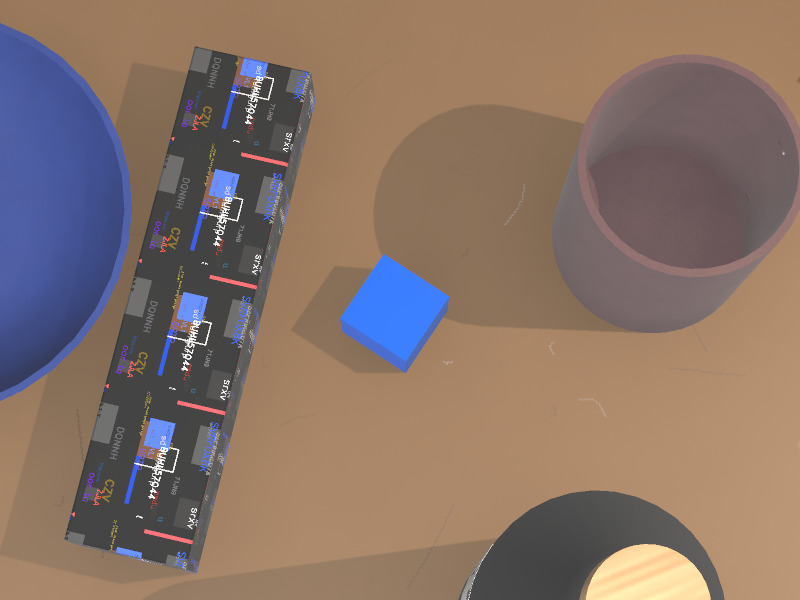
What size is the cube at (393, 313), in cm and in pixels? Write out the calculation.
True span ≈ 3.6 cm
Endpoints: (370, 349), (418, 277)
Span in pixels = sqrt((418 - 370)^2 + (349 - 277)^2) = 87 px
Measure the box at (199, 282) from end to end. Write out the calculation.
True span ≈ 19.9 cm
Endpoints: (130, 557), (255, 60)
Span in pixels = sqrt((255 - 130)^2 + (557 - 60)^2) = 512 px
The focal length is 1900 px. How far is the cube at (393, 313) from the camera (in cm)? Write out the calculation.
Depth = focal length * true span / span in pixels = 1900 * 3.6 / 87 = 78.6 cm
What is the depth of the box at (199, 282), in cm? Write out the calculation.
Depth = focal length * true span / span in pixels = 1900 * 19.9 / 512 = 73.8 cm
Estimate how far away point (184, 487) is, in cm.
71.7
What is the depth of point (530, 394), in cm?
76.4
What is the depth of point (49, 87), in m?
0.762
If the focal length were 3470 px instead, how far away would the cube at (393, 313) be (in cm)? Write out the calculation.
Depth = focal length * true span / span in pixels = 3470 * 3.6 / 87 = 143.6 cm
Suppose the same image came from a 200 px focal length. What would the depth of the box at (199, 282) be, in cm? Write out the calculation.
Depth = focal length * true span / span in pixels = 200 * 19.9 / 512 = 7.8 cm
